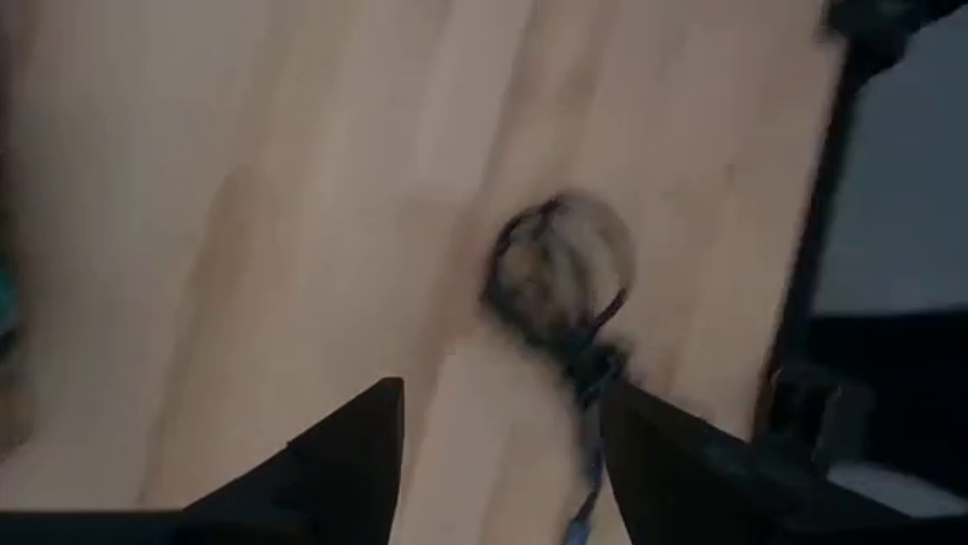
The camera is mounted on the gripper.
1. Check the distance from my fingertips to the coil near 559,272.
a. 19 inches b. 9 inches c. 40 inches
b. 9 inches
